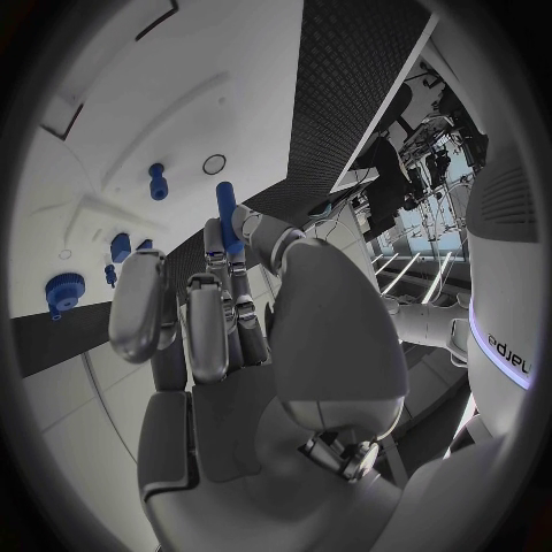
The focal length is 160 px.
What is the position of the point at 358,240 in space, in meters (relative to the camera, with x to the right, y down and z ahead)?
(0.756, -0.236, 1.204)

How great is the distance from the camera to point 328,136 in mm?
173

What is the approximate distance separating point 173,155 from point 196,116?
0.030 metres

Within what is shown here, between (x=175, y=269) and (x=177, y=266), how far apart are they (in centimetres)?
1.4

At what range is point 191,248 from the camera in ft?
0.892

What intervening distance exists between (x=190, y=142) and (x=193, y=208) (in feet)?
0.277

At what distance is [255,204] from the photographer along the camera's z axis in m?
0.263

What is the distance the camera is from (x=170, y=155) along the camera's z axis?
0.282 ft

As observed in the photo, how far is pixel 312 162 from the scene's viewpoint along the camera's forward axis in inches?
8.81

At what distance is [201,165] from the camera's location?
0.375 ft

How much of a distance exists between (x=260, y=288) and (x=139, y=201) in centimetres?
125.3

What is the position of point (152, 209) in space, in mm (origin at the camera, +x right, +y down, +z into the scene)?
(-117, -51, 118)

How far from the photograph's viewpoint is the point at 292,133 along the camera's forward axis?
14.6 centimetres

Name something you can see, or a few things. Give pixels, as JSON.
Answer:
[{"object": "blue peg", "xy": [225, 214]}]

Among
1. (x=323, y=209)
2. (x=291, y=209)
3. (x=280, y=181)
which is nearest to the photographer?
(x=280, y=181)

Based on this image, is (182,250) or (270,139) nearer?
(270,139)

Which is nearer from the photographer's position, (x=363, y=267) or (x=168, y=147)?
(x=168, y=147)

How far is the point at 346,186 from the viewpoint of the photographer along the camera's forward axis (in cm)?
48.1
